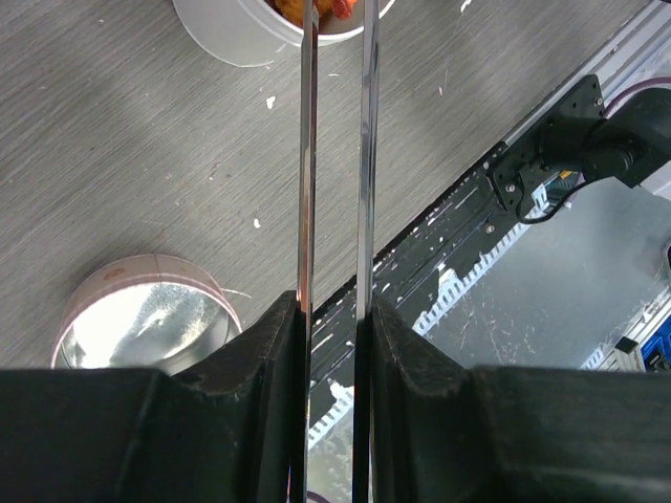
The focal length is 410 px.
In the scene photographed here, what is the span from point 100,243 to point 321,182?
0.643ft

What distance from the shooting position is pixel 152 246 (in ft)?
1.121

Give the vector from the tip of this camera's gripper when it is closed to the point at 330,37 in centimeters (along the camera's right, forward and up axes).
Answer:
(0.0, 5.8, 12.7)

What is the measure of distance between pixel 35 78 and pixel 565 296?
686 millimetres

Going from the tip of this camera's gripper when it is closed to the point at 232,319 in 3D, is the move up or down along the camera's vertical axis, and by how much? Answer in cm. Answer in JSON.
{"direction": "down", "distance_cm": 3.6}

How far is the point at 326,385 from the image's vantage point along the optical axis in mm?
466

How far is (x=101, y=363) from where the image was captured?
346mm

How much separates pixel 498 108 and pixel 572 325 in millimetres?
396

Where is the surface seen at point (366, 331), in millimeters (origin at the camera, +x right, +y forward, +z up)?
(8, 111, -21)

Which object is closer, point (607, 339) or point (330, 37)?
point (330, 37)

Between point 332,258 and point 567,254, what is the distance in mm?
388

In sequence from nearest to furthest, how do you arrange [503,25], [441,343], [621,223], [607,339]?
[503,25], [441,343], [621,223], [607,339]

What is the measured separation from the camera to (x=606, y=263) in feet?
2.152

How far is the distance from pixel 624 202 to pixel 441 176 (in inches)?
14.57

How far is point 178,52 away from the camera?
0.310 metres

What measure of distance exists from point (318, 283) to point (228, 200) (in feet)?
0.416

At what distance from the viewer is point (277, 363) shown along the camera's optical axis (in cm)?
8.6

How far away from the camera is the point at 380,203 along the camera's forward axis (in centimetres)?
43.3

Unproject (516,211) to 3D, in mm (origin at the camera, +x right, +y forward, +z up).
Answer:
(224, 509, 52)

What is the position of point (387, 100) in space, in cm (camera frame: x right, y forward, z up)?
(5.0, 40.2, 15.0)

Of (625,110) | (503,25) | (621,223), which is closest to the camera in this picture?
(625,110)

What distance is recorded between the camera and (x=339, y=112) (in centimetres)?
38.3

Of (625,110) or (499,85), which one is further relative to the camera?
(499,85)

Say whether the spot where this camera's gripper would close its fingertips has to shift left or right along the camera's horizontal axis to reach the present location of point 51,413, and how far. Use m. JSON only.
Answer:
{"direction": "left", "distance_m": 0.021}

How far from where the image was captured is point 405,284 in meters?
0.479

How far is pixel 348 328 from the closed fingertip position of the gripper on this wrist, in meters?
0.318

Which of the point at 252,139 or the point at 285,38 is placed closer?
the point at 285,38
